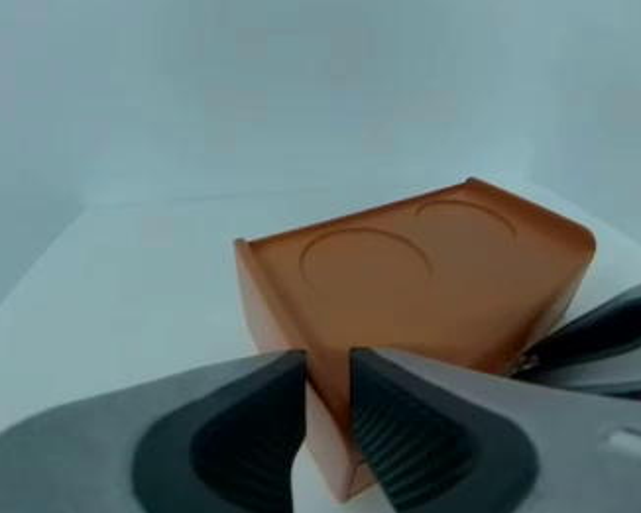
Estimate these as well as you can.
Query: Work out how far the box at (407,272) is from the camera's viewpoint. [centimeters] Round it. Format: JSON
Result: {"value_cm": 17}
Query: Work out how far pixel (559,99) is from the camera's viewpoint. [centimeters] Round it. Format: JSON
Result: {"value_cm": 41}
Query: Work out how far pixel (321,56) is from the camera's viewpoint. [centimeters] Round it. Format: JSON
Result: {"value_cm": 33}
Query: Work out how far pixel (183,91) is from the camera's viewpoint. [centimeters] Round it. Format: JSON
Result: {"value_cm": 33}
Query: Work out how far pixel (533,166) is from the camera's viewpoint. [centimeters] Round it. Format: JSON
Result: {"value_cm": 49}
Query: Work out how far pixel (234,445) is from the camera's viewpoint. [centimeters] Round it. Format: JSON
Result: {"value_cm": 8}
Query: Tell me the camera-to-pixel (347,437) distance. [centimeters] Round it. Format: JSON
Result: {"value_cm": 11}
